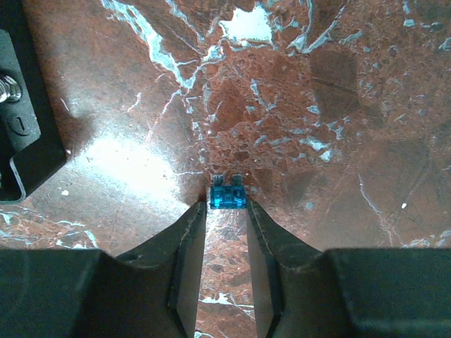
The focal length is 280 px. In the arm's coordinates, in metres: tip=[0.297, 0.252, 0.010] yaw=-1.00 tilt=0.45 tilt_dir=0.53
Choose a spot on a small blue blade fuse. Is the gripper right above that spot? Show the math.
Small blue blade fuse: pixel (224, 196)
Spot straight below the gripper: (216, 204)
Error right in the image ≈ 0.004 m
Error up in the image ≈ 0.008 m
Image right, in the arm's axes = (cos(yaw), sin(yaw)) = (cos(-1.00), sin(-1.00)) = (0.540, -0.841)
Image up, in the arm's axes = (-sin(yaw), cos(yaw)) = (0.841, 0.540)
Move = error right × image right + error up × image up = 0.004 × (0.540, -0.841) + 0.008 × (0.841, 0.540) = (0.009, 0.001) m
Goal = tip + move = (0.297, 0.252) + (0.009, 0.001) = (0.306, 0.253) m
Length of the move = √(0.009² + 0.001²) = 0.009 m
Lined up (within 0.02 m)? 0.009 < 0.02, so yes
